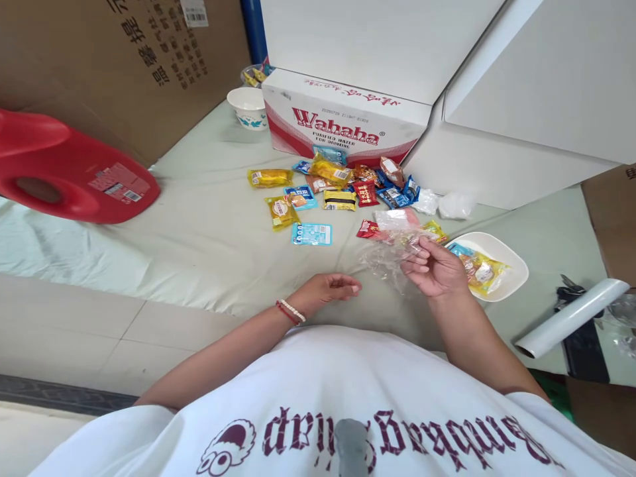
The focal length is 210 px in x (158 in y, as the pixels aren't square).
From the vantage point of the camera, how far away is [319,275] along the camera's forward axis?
372 millimetres

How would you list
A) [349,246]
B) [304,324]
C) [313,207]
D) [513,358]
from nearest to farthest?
[513,358], [304,324], [349,246], [313,207]

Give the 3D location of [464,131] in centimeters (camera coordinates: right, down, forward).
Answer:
(26.0, -25.1, 35.6)

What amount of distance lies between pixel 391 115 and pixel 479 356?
1.779 ft

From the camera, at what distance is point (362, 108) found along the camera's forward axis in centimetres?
39.6

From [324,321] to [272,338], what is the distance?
0.391 feet

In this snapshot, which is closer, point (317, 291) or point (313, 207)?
point (317, 291)

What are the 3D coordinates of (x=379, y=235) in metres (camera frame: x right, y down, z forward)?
(0.141, -0.010, 0.466)

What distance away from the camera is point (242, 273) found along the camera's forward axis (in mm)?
433

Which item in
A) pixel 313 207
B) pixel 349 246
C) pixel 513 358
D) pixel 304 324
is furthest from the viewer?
pixel 313 207

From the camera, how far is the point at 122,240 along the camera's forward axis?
451mm

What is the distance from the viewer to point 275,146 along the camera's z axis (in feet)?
1.882

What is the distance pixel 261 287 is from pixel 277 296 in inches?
1.57

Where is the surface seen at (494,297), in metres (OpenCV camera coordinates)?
(0.377, 0.165, 0.422)

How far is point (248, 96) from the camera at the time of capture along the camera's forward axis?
0.571m

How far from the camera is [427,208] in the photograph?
20.29 inches

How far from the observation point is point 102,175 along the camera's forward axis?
36.9cm

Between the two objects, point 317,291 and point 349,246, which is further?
point 349,246

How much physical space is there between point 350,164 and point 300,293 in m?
0.443

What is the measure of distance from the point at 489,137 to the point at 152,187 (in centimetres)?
67.3

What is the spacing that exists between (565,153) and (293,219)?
1.791 feet

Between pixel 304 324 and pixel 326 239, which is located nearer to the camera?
pixel 304 324

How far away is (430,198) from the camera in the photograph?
1.711ft
